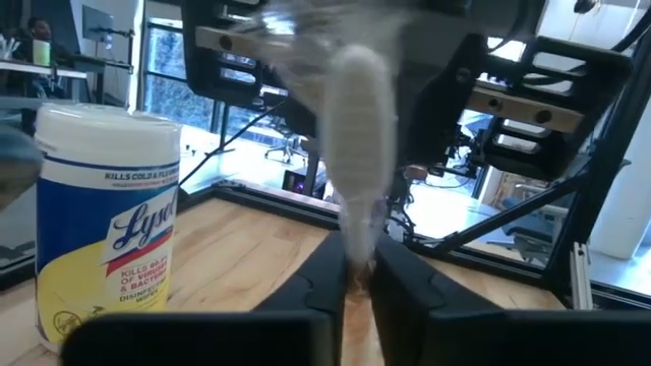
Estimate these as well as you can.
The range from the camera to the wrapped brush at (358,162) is 0.08 m.
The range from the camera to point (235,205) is 0.73 m.
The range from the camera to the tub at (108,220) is 0.26 m.
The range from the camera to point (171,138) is 0.29 m.
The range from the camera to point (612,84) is 0.12 m.
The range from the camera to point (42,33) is 3.19 m.
